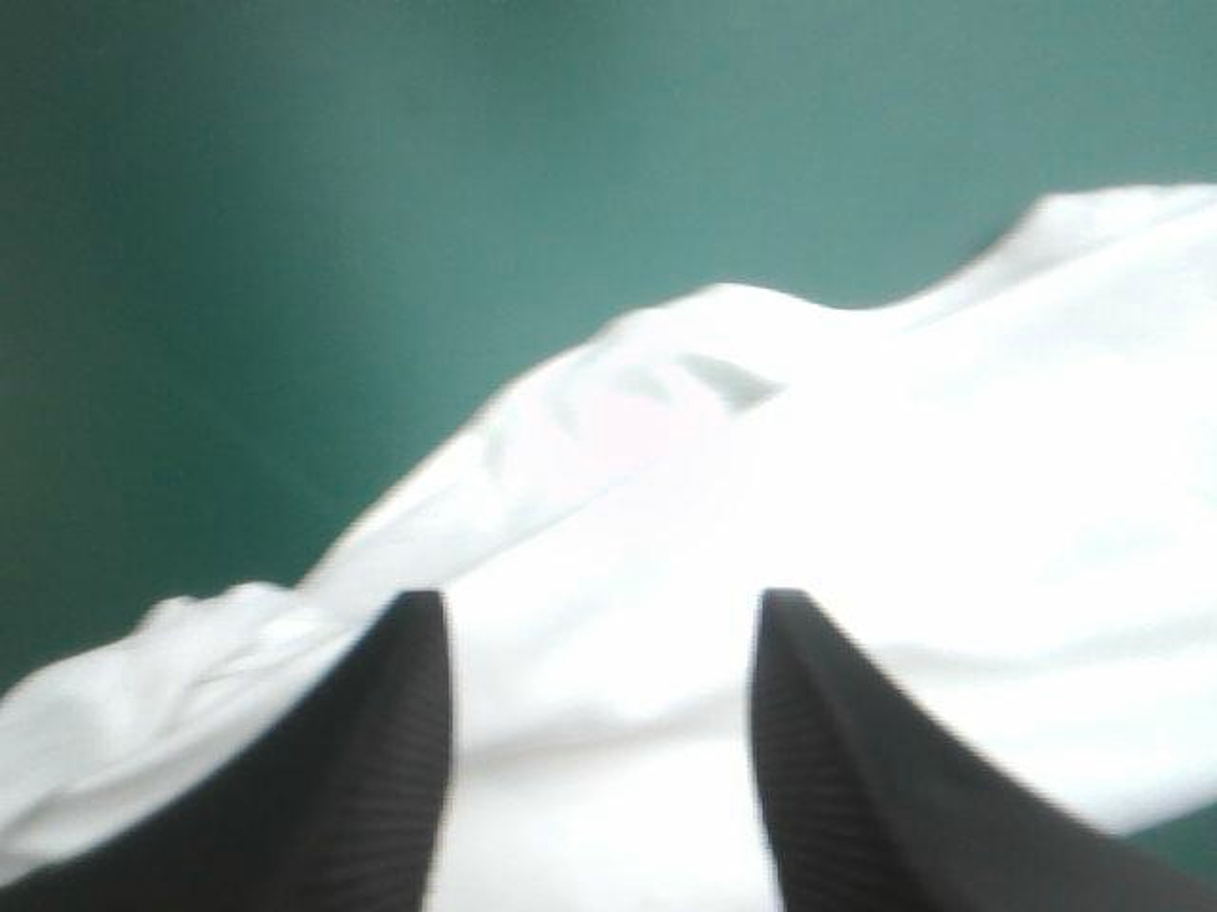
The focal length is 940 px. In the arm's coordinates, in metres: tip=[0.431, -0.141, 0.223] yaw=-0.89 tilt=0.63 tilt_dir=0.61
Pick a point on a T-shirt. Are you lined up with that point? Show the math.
T-shirt: at (970, 460)
Where the gripper would land if it went straight down: (586, 660)
Gap right in the image ~ 0.110 m
Gap up in the image ~ 0.051 m
Image right, in the arm's axes = (cos(yaw), sin(yaw)) = (cos(-0.89), sin(-0.89)) = (0.629, -0.777)
Image up, in the arm's axes = (-sin(yaw), cos(yaw)) = (0.777, 0.629)
Move = gap right * image right + gap up * image up = 0.110 * (0.629, -0.777) + 0.051 * (0.777, 0.629) = (0.109, -0.053) m
Goal = tip + move = (0.431, -0.141) + (0.109, -0.053) = (0.540, -0.194) m
Length of the move = sqrt(0.109**2 + (-0.053)**2) = 0.121 m
Lined up (within 0.02 m)? 0.121 >= 0.02, so no
